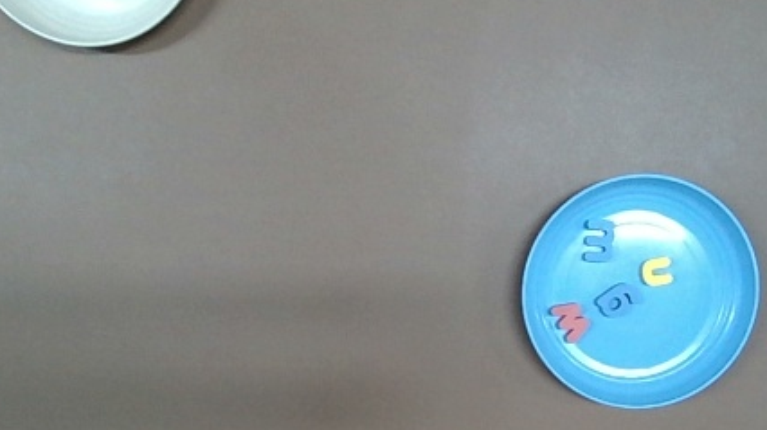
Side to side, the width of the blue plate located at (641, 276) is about 198 mm.
